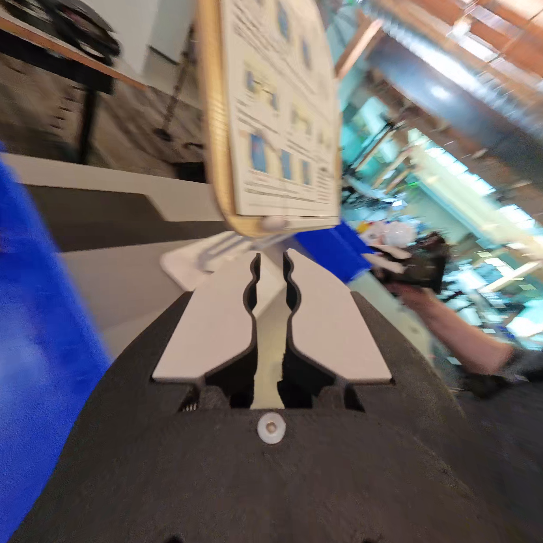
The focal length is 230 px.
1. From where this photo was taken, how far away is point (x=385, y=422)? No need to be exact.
5 centimetres
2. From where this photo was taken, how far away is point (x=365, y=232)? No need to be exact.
213 centimetres
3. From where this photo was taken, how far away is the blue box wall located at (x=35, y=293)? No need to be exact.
18 centimetres
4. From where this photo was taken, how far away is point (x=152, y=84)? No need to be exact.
397 centimetres
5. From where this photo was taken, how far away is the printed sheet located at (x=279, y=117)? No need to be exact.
25 centimetres
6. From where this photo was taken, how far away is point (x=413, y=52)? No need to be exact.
342 centimetres
